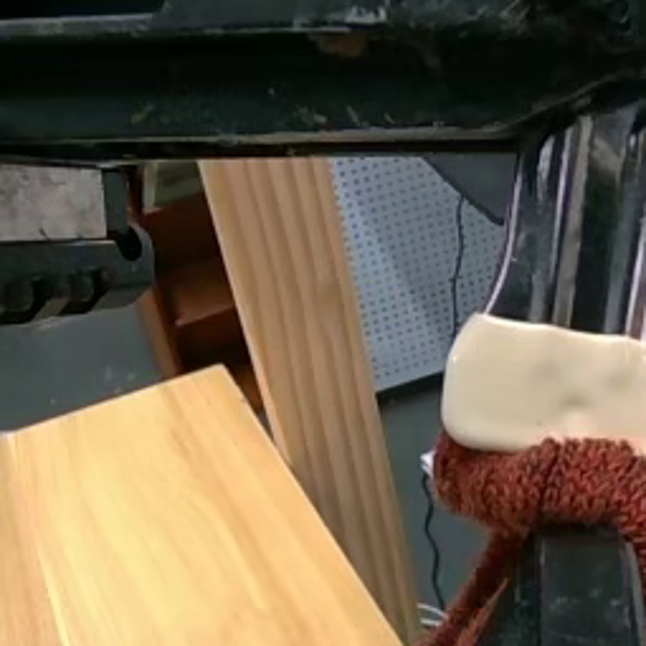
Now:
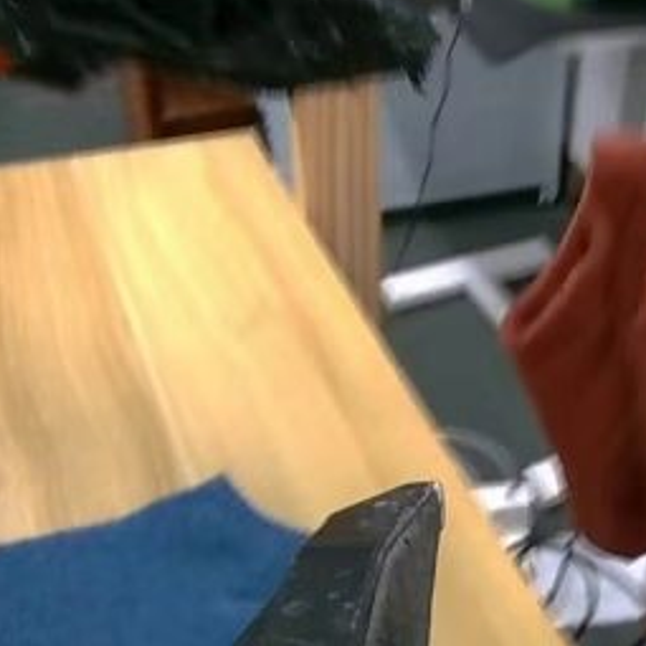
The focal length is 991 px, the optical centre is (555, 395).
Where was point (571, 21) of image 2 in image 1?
hidden
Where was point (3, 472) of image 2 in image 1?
out of view
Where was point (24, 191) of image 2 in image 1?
out of view
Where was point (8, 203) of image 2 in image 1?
out of view
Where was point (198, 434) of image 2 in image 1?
out of view
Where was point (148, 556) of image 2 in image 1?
out of view
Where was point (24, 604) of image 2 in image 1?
out of view
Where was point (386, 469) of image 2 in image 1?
out of view
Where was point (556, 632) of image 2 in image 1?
out of view
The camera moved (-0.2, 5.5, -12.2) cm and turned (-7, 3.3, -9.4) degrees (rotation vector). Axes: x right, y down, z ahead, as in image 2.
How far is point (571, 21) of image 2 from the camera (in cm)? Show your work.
In image 1: hidden, so can't triangulate
Estimated depth ≈ 91.4 cm
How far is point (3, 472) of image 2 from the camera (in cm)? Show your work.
In image 1: out of view, so can't triangulate
Estimated depth ≈ 39.0 cm
